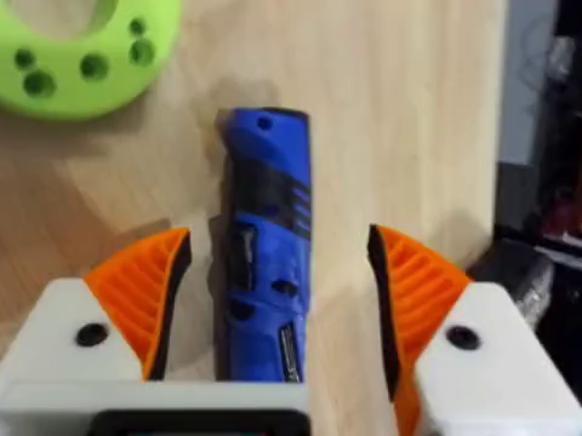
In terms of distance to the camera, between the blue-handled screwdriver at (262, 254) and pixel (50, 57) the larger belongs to the blue-handled screwdriver at (262, 254).
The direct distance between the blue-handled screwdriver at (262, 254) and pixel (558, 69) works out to 1.303 m.
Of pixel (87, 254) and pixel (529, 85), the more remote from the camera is pixel (529, 85).
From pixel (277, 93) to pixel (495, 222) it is 2.798 m.
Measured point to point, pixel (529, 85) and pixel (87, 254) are 1.284 m apart.
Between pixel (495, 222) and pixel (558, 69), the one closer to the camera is pixel (558, 69).
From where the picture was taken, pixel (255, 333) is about 0.226 m away.
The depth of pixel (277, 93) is 0.238 m.
